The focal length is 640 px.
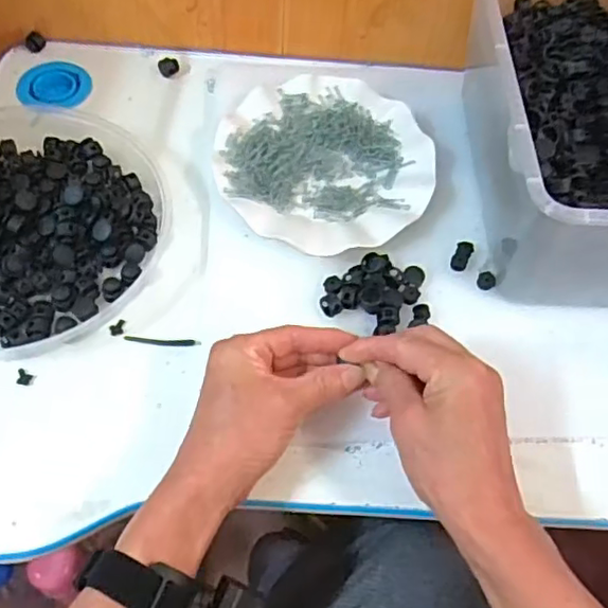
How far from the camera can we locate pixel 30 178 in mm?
535

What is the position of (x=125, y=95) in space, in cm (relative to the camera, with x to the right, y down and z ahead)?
(-17.2, -20.0, 61.8)

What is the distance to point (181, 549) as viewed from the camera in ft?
1.154

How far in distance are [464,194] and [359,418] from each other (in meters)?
0.230

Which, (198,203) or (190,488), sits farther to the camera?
(198,203)

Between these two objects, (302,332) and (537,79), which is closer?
(302,332)

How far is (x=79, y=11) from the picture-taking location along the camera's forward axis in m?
0.632

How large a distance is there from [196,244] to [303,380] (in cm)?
17.8

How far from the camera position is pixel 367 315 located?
0.487m

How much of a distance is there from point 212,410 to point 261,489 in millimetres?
74

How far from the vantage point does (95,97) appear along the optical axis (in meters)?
0.615

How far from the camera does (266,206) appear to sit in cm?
52.2

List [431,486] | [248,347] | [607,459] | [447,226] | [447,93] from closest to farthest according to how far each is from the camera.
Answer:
1. [431,486]
2. [248,347]
3. [607,459]
4. [447,226]
5. [447,93]

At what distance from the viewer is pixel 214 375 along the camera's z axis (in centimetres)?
39.9

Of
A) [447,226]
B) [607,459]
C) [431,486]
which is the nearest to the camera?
[431,486]

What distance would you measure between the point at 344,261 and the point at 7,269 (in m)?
0.255

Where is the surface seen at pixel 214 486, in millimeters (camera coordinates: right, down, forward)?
(-51, 105, 368)

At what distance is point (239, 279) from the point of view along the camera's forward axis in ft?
1.671

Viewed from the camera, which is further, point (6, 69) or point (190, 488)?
point (6, 69)

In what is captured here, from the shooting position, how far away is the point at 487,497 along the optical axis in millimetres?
348

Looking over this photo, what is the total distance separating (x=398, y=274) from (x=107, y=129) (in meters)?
0.278

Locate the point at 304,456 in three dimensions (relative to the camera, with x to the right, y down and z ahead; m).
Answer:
(0.000, 0.104, 0.442)
